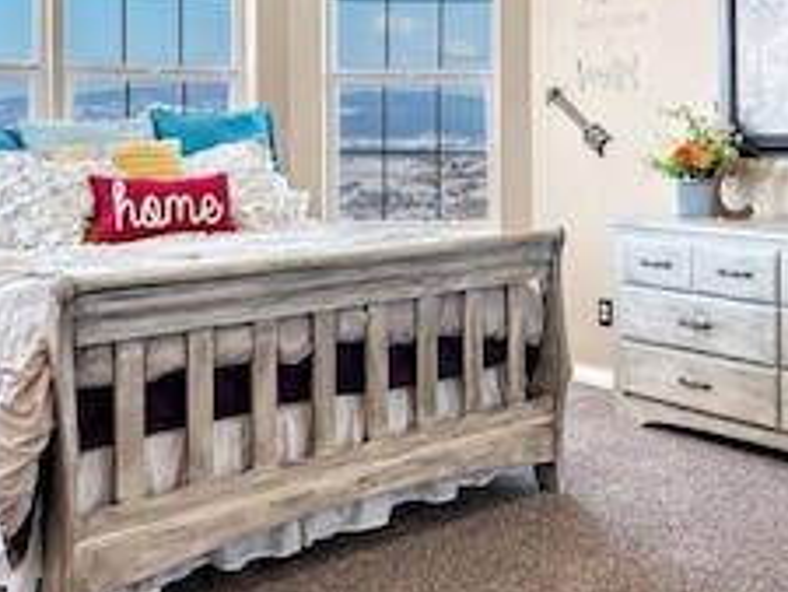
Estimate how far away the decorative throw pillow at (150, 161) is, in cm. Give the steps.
Opposite edges: (108, 158), (183, 158)
Real span ≈ 28.1 cm
Span in the image = 183 - 108 = 75 px
Focal length ≈ 1080 px
Depth = focal length · real span / span in the image = 1080 · 28.1 / 75 = 404.6 cm
